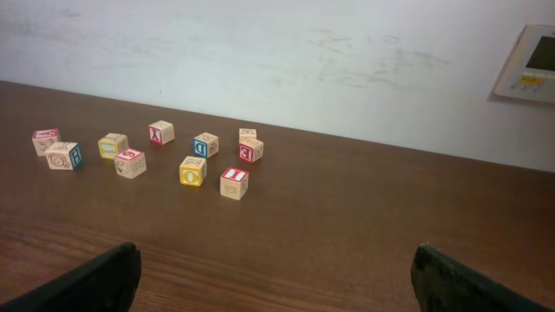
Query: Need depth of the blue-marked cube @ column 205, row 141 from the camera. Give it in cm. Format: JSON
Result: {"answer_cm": 46.4}
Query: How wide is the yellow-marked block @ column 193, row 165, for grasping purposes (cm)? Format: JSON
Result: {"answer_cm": 3.7}
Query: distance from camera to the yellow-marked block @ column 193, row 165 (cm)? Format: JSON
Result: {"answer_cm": 39.7}
